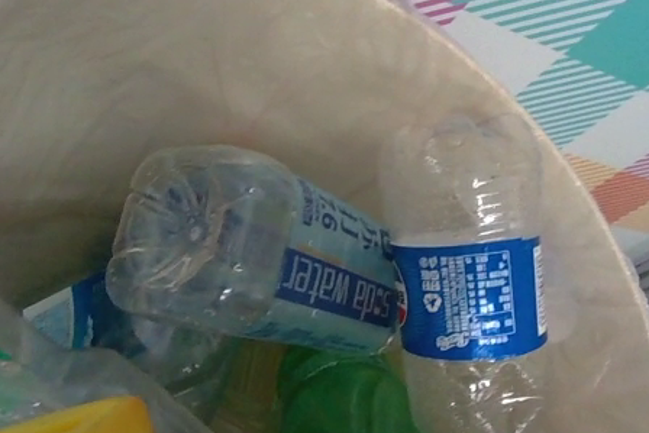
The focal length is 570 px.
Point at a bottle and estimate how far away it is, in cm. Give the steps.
Position in the image: (461, 183)
Edge pixels: (403, 323), (544, 318)
Size in pixels = sqrt((544 - 403)**2 + (323 - 318)**2) = 141 px
Physical size ~ 5.2 cm
Depth = focal length * physical size / size in pixels = 570 * 5.2 / 141 = 21.0 cm
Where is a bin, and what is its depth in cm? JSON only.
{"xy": [136, 9], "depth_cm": 18.7}
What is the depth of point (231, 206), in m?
0.173
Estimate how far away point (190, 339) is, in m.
0.228
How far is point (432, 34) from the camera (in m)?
0.225
